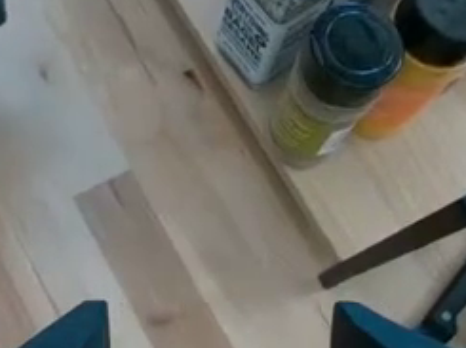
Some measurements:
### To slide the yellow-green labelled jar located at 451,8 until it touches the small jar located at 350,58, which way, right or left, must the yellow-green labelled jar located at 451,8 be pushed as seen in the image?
Left

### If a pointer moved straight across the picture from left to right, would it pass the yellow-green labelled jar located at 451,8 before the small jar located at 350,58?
No

